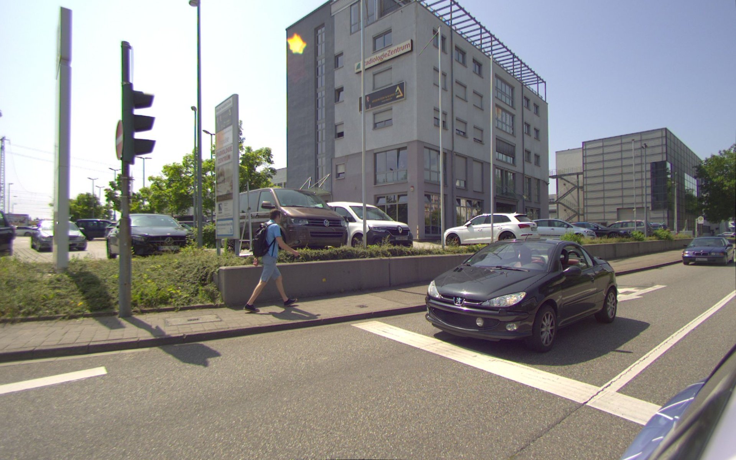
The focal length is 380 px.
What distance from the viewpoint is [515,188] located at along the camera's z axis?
38.5m

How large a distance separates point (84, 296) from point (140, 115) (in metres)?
2.90

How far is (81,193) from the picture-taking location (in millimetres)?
54885

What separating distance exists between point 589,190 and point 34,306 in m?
68.6

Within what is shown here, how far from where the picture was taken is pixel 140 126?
5.68 meters

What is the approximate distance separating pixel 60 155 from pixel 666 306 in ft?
39.8

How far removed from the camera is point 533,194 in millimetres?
42681

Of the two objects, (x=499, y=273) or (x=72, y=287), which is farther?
(x=72, y=287)

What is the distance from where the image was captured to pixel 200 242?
34.4 feet

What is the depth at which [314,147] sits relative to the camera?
33.9 m

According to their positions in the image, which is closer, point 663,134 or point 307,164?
point 307,164

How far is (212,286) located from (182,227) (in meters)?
6.05

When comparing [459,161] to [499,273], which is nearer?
[499,273]

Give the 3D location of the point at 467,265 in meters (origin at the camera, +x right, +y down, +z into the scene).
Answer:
(1.59, 0.59, 5.79)

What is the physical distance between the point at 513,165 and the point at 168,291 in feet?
123

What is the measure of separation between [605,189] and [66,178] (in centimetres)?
6725

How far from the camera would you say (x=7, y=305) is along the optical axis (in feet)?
18.0

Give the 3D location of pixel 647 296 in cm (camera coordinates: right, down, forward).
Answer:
(664, 161, 890)

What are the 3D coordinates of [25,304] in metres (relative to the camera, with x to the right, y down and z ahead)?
(-4.93, 1.11, 5.56)

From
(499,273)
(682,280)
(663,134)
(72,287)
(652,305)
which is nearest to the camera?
(499,273)

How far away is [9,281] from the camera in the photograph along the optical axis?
617cm

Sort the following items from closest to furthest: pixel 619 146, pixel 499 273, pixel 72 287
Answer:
pixel 499 273 < pixel 72 287 < pixel 619 146

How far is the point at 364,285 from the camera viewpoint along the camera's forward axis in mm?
8823
